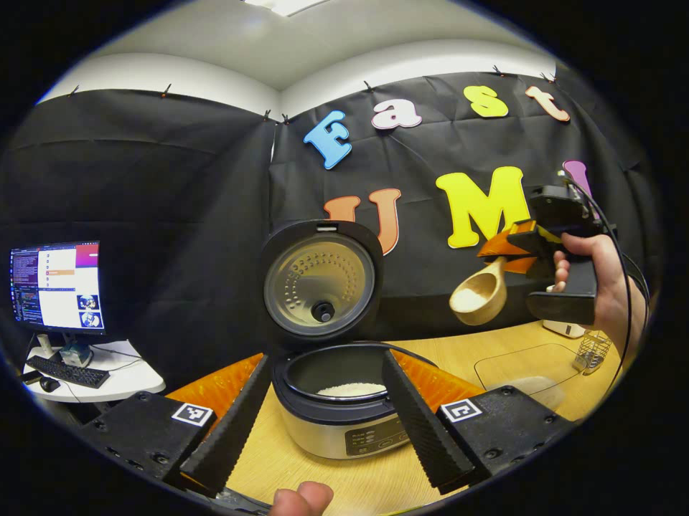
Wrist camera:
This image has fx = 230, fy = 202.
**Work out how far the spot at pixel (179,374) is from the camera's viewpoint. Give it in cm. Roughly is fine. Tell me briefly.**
It's roughly 59cm from the lens.

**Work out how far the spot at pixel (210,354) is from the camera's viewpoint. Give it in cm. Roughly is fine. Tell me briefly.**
It's roughly 69cm from the lens.

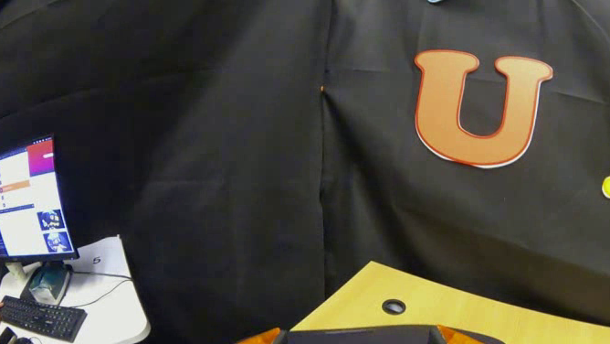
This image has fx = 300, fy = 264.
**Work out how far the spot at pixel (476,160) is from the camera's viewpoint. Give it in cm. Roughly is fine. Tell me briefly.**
It's roughly 51cm from the lens.

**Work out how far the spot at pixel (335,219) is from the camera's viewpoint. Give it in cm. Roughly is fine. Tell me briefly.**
It's roughly 80cm from the lens.

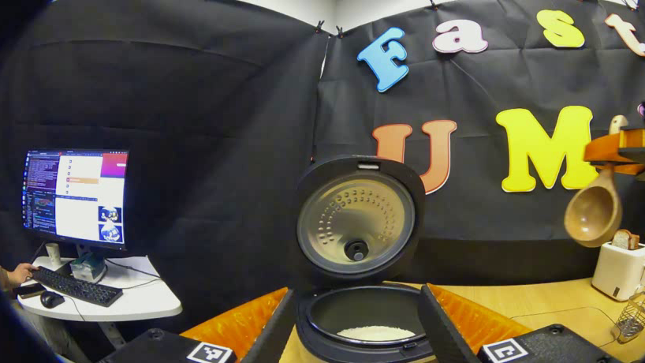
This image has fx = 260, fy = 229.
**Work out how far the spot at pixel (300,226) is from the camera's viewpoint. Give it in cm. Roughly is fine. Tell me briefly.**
It's roughly 35cm from the lens.

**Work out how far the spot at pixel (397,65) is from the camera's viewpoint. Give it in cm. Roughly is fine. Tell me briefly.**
It's roughly 84cm from the lens.

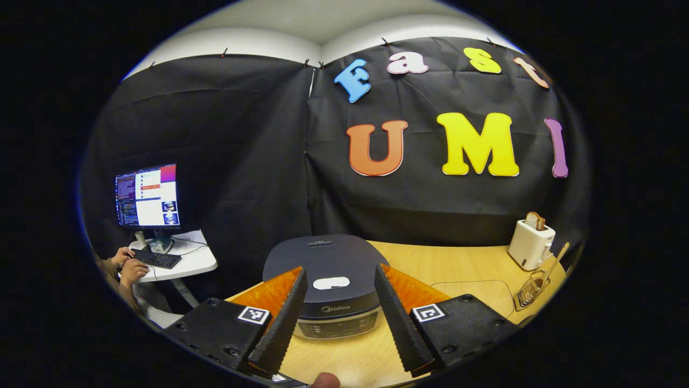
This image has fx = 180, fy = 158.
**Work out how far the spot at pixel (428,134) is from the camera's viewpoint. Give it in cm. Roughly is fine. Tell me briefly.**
It's roughly 57cm from the lens.

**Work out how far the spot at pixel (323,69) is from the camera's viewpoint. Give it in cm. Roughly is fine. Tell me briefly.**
It's roughly 83cm from the lens.

